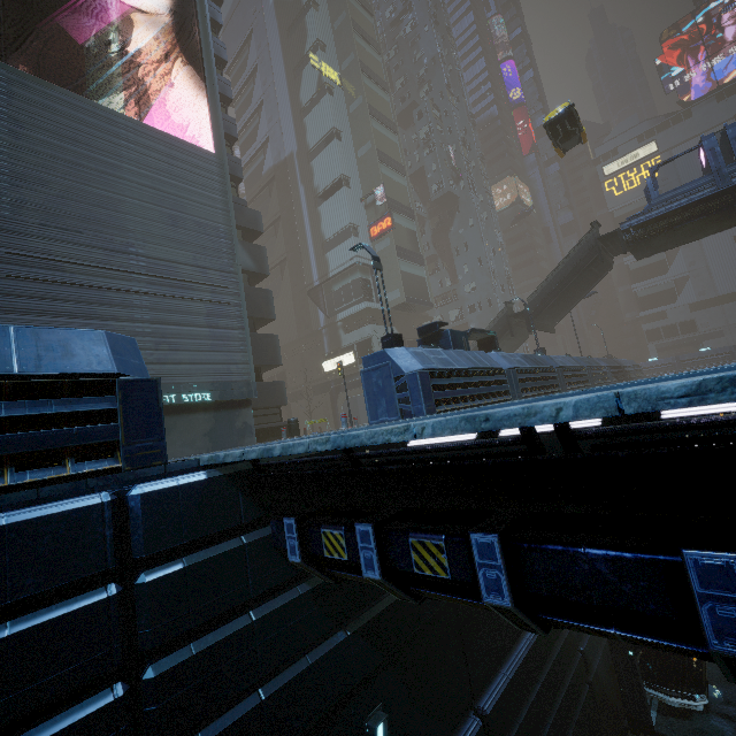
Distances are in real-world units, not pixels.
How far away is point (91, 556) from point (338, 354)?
38618 millimetres

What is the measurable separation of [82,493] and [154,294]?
13.7 meters

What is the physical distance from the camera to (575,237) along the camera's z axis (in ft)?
258

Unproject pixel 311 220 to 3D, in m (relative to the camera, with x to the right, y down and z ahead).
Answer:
(-6.95, -18.03, 44.91)

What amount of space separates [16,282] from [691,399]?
17.4 metres

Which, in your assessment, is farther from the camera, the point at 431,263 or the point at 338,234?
the point at 431,263

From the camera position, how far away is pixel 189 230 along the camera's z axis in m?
17.3

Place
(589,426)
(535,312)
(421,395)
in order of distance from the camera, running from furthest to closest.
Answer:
(535,312), (421,395), (589,426)

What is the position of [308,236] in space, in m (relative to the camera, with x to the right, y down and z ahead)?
(-7.28, -16.19, 45.25)

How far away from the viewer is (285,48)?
48.2m

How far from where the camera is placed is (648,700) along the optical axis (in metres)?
14.1

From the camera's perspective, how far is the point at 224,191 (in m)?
19.3

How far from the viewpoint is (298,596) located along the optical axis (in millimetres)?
5262

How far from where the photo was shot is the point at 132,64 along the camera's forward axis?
32.2 metres

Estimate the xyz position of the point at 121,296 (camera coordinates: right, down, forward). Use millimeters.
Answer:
(-9809, -2858, 14633)

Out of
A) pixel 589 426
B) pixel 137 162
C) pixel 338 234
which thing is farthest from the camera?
pixel 338 234

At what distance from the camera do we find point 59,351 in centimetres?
456

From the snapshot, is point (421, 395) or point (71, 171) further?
point (71, 171)

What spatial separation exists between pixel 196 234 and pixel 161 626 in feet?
57.1

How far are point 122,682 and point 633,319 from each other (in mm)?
96222

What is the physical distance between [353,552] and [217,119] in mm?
23679

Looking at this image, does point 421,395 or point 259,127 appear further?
point 259,127

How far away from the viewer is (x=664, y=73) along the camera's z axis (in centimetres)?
7244
